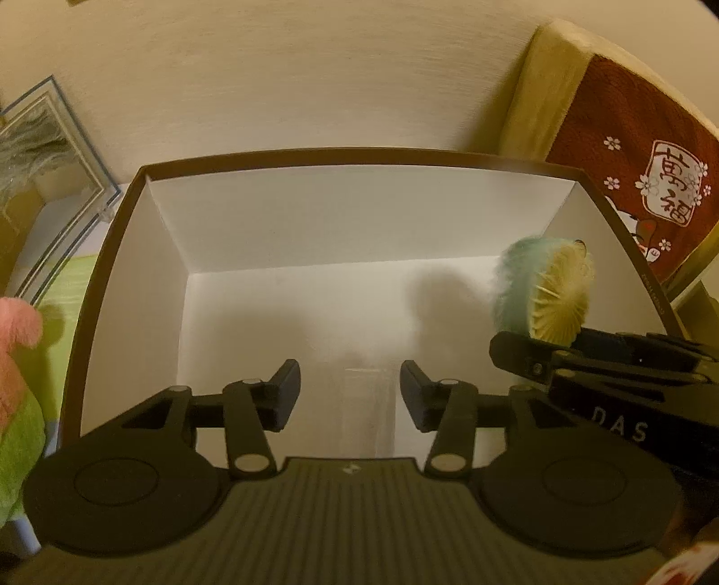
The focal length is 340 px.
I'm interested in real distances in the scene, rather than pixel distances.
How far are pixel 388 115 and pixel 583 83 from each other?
0.757 feet

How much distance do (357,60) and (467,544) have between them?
0.375 metres

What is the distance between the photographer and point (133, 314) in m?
0.164

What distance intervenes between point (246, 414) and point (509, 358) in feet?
0.413

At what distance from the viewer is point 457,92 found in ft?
1.114

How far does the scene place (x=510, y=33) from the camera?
0.273 metres

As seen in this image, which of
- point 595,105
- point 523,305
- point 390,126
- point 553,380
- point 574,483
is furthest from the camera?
point 390,126

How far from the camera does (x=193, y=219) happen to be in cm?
21.9

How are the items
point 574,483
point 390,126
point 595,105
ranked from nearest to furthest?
point 574,483
point 595,105
point 390,126

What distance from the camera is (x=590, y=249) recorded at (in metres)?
0.231

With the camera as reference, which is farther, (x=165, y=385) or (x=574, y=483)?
(x=165, y=385)

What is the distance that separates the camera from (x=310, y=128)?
13.85 inches

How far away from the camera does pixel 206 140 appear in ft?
1.083

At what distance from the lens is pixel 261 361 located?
0.770 ft

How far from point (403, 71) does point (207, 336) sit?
0.328 metres

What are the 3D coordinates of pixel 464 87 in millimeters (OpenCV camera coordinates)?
(135, -235, 334)

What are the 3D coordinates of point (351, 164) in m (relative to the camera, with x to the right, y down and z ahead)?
(0.000, -0.077, 0.202)

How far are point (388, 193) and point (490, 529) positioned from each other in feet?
0.697

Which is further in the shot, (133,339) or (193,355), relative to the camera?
(193,355)

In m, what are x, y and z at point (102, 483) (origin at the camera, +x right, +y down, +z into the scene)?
(-0.048, 0.038, 0.043)

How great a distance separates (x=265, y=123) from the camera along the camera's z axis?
1.094ft

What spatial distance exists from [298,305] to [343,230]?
68mm

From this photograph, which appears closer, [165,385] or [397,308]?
[165,385]
